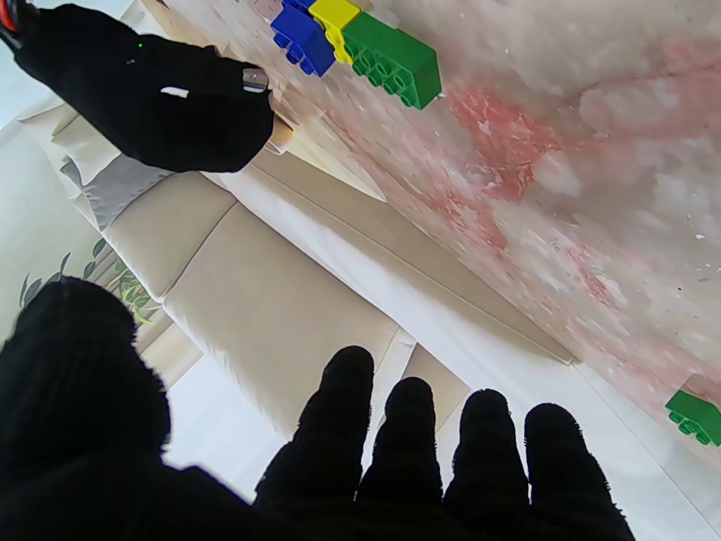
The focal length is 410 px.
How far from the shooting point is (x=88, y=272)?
2.425ft

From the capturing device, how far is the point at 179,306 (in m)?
0.655

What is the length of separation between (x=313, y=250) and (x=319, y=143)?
16.1cm

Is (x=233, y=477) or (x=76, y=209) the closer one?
(x=233, y=477)

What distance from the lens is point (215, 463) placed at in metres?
0.586

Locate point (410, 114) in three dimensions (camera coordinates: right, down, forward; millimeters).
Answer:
(39, -120, 316)

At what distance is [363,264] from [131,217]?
0.445 m

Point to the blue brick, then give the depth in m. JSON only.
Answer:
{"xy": [300, 33], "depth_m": 0.273}

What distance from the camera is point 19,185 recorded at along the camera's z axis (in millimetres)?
876

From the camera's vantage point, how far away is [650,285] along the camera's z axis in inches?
9.65

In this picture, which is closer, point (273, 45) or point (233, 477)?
point (273, 45)

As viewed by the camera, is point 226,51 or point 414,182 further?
point 226,51

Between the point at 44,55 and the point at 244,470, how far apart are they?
52.3 centimetres

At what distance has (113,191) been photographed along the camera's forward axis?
2.570 ft

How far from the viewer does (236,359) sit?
603 millimetres

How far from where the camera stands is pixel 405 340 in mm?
569

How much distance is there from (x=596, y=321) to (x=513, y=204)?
0.477 ft

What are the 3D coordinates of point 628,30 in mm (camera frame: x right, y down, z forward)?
(90, -80, 133)
